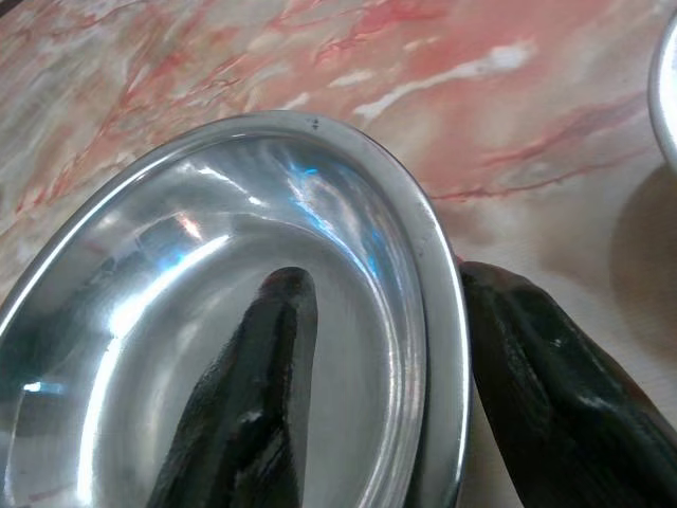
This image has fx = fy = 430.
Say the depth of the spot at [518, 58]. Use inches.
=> 6.5 inches
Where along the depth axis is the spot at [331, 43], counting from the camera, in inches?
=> 9.1 inches
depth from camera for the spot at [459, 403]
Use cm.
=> 7.0 centimeters
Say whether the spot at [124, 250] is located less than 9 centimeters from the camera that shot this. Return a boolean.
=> false
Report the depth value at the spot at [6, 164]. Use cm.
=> 36.7 centimeters
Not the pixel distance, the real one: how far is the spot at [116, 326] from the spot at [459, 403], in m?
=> 0.157 meters
